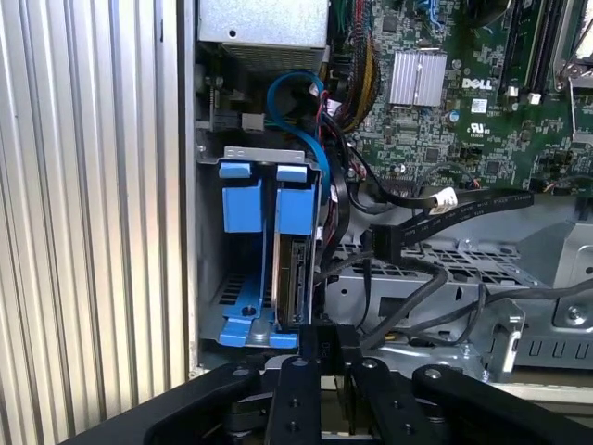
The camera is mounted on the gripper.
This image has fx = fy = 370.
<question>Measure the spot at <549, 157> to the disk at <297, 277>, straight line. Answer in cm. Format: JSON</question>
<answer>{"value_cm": 26.5}</answer>
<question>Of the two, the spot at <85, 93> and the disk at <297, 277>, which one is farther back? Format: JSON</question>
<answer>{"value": "spot at <85, 93>"}</answer>
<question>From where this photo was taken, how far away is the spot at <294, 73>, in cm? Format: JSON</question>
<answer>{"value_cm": 23.7}</answer>
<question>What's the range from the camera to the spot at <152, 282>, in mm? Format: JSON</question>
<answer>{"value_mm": 386}</answer>
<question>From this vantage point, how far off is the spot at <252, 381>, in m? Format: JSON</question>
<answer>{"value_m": 0.104}</answer>
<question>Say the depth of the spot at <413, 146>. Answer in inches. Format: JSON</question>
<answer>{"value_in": 13.0}</answer>
